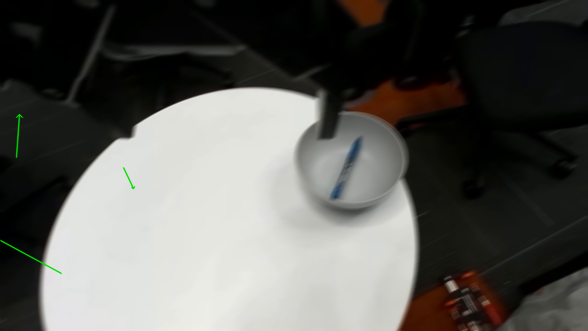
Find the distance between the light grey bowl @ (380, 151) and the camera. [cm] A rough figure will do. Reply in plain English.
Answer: 57 centimeters or so.
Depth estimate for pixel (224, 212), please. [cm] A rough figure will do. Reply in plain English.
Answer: 56 centimeters from the camera.
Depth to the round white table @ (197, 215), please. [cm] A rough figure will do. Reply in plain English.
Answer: Maybe 57 centimeters.
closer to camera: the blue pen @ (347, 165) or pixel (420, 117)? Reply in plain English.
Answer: The blue pen @ (347, 165) is nearer.
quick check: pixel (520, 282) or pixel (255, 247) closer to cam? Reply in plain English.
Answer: Looks like pixel (255, 247).
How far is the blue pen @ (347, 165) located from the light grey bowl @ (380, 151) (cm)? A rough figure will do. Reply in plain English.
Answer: The distance is about 6 centimeters.
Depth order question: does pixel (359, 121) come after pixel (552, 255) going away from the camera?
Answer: Nope
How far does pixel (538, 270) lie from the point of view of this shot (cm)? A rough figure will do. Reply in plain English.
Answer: Roughly 113 centimeters from the viewpoint.
